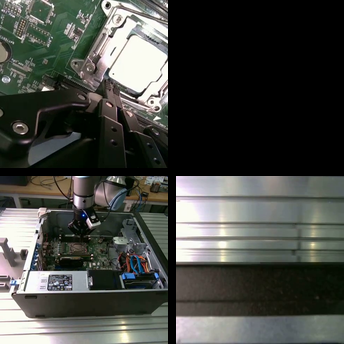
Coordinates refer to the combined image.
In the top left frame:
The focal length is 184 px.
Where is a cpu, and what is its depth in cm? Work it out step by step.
Pixel: (144, 65)
Opposite edges: (126, 86), (152, 44)
Size in pixels = √((152 − 126)² + (86 − 44)²) = 49 px
Real size ≈ 4.2 cm
Depth = focal length × real size ÷ size in pixels = 184 × 4.2 ÷ 49 = 15.8 cm
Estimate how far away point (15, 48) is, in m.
0.16
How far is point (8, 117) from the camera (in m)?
0.07
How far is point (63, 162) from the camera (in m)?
0.07
